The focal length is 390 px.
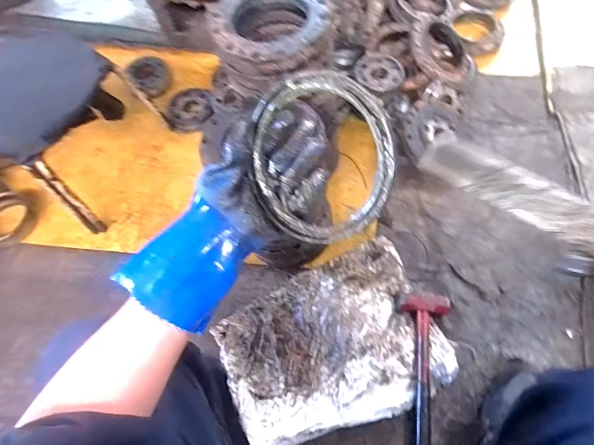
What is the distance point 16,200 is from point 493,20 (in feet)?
4.661

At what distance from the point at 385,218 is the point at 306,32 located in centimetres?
44.9

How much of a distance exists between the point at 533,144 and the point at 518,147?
0.131 feet

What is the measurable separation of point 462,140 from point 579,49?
2.068 feet

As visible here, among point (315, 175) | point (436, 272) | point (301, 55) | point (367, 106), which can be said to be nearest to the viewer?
point (367, 106)

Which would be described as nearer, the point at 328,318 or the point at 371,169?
the point at 328,318

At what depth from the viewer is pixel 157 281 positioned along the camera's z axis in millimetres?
378

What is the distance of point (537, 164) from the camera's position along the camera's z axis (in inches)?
37.13

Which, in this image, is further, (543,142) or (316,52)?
(543,142)

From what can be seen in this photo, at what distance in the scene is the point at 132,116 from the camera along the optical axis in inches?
44.69

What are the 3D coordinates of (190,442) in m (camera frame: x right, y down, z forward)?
(-0.105, 0.225, 0.415)

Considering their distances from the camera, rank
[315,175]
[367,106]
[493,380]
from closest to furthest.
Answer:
[367,106] < [315,175] < [493,380]

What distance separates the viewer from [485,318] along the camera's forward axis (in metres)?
0.785

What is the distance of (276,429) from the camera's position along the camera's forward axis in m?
0.708

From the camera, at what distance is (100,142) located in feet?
3.952

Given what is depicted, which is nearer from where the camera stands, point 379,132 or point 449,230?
point 379,132

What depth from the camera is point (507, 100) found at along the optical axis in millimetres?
1068

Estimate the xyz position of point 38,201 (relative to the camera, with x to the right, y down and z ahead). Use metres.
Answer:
(-0.622, -0.051, 1.054)

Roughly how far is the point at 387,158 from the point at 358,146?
2.252 feet

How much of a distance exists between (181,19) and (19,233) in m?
0.685

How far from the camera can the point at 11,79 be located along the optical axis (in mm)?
825

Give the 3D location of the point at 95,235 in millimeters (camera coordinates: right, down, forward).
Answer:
(-473, 33, 1013)

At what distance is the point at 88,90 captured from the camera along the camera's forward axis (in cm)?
85.8
